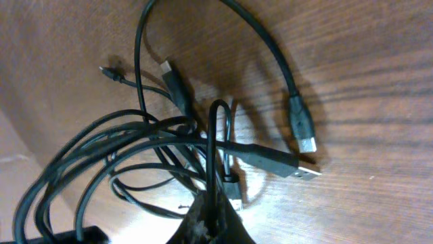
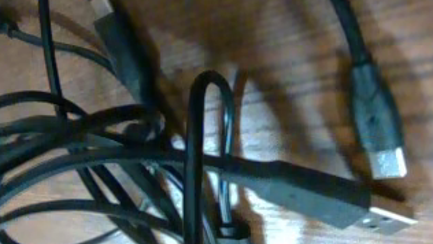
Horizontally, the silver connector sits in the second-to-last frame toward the right.
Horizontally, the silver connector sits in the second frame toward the right.
